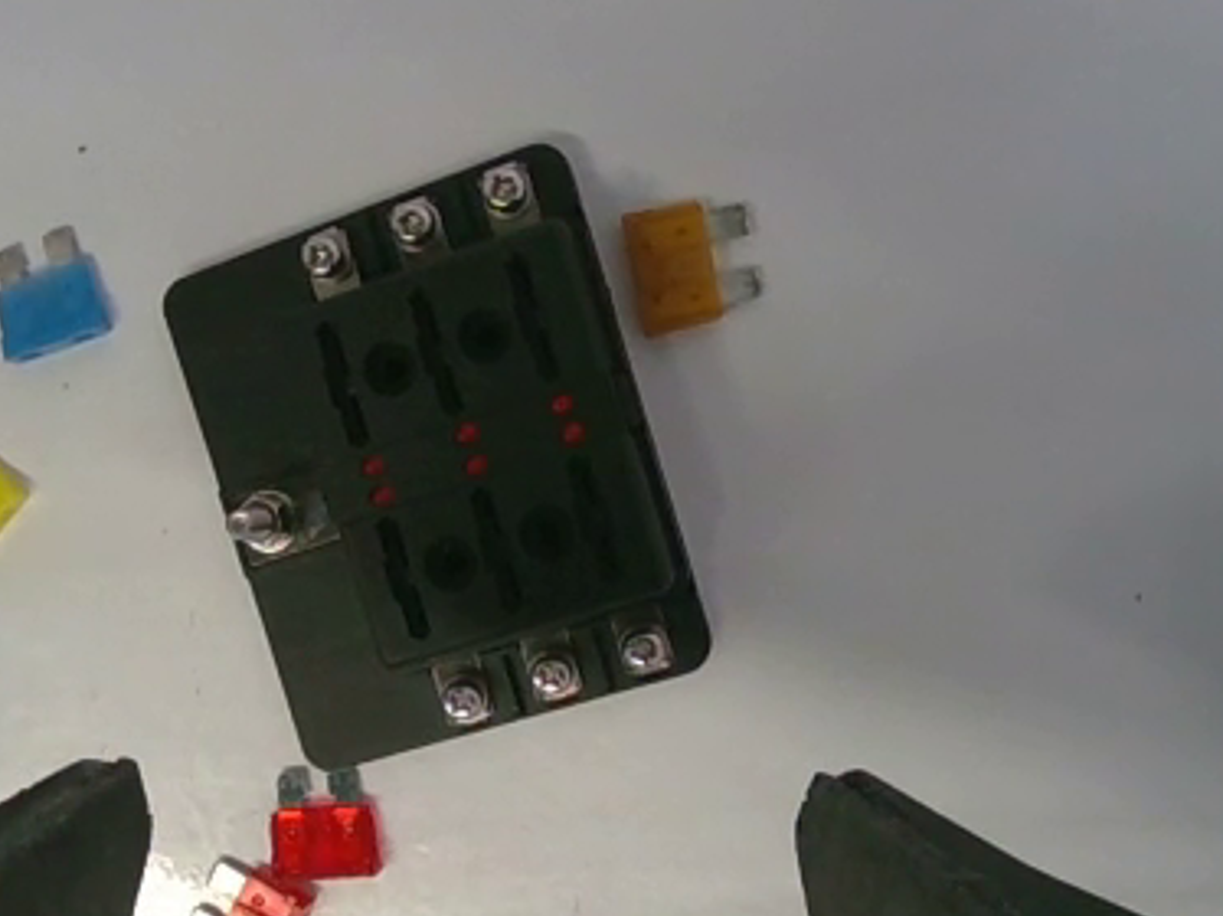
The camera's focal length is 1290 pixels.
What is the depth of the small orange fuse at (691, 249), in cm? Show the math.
Real size ≈ 1.8 cm
Opposite edges: (684, 202), (703, 322)
Apparent size = √((703 - 684)² + (322 - 202)²) = 121 px
Depth = focal length × real size / apparent size = 1290 × 1.8 / 121 = 19.2 cm
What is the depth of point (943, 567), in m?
0.20
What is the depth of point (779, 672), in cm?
20.5
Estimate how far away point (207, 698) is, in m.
0.22
